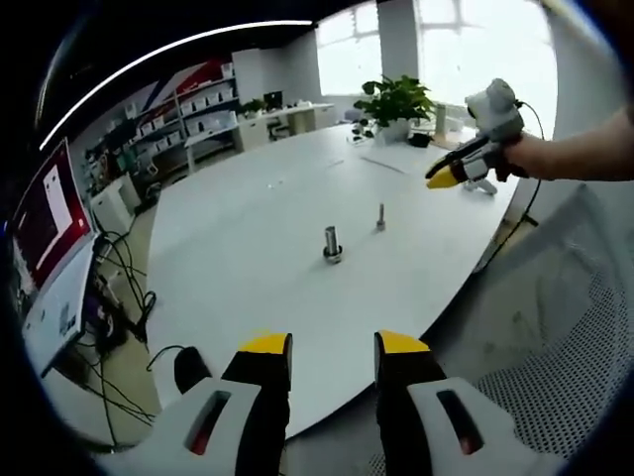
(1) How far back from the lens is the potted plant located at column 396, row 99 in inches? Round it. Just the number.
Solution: 32
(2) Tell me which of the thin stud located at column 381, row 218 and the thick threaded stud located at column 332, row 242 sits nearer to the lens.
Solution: thick threaded stud
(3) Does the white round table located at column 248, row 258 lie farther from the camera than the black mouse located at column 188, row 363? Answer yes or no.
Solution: Yes.
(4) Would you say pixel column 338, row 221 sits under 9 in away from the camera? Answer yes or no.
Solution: No.
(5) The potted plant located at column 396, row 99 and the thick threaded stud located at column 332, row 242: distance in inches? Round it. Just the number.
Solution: 35
